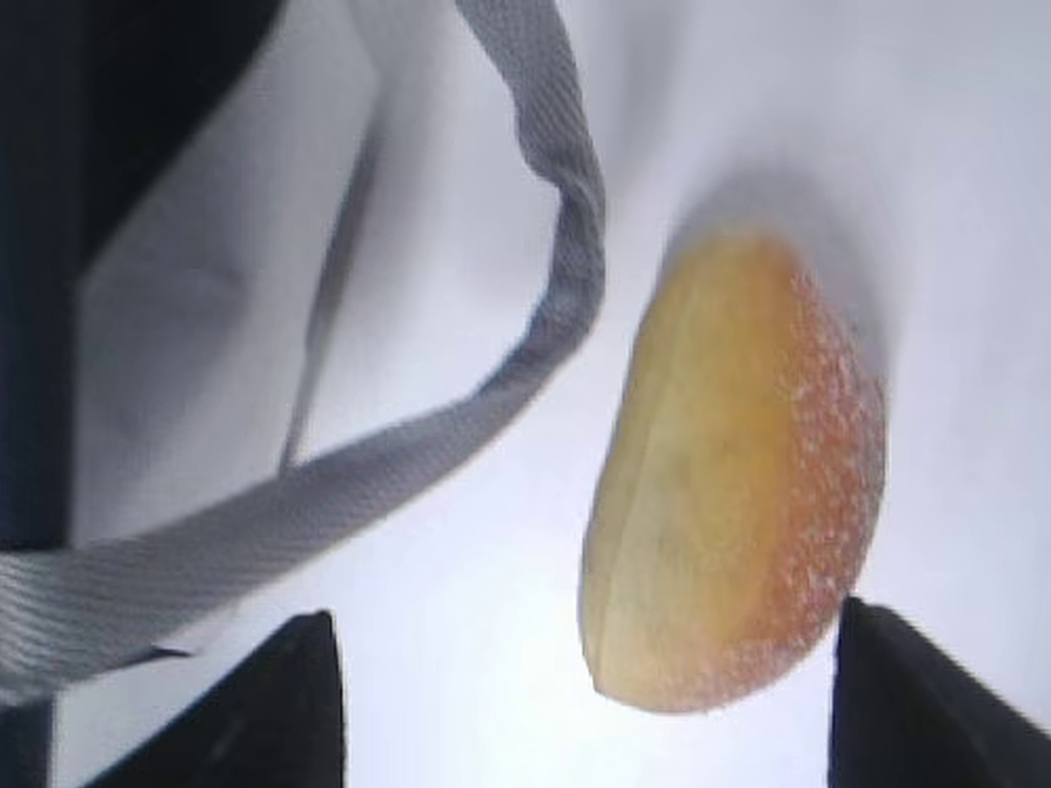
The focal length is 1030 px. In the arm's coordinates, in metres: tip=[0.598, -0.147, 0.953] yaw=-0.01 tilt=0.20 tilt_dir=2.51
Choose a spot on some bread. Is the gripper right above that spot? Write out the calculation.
Bread: at (736, 473)
Going straight down, the gripper lands at: (655, 440)
Offset right in the picture ≈ 0.017 m
Offset up in the picture ≈ -0.006 m
Picture right, in the arm's axes = (cos(yaw), sin(yaw)) = (cos(-0.01), sin(-0.01)) = (1.000, -0.010)
Picture up, in the arm's axes = (-sin(yaw), cos(yaw)) = (0.010, 1.000)
Move = offset right × picture right + offset up × picture up = 0.017 × (1.000, -0.010) + (-0.006) × (0.010, 1.000) = (0.017, -0.006) m
New position = tip + move = (0.598, -0.147) + (0.017, -0.006) = (0.615, -0.153) m
Length of the move = √(0.017² + (-0.006)²) = 0.018 m
Lined up (within 0.02 m)? 0.018 < 0.02, so yes
